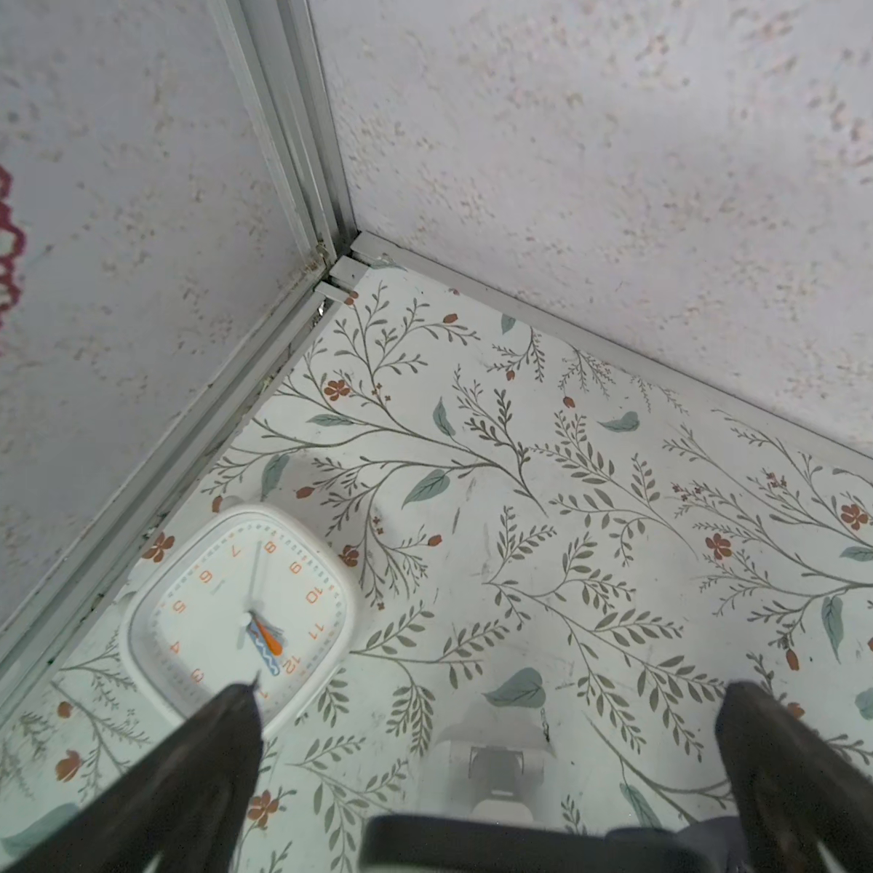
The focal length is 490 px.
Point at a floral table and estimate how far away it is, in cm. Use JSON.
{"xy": [596, 492], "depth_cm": 30.2}
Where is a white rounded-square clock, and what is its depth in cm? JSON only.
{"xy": [238, 606], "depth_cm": 23.5}
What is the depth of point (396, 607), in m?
0.269
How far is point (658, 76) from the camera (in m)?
0.223
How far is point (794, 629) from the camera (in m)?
0.272
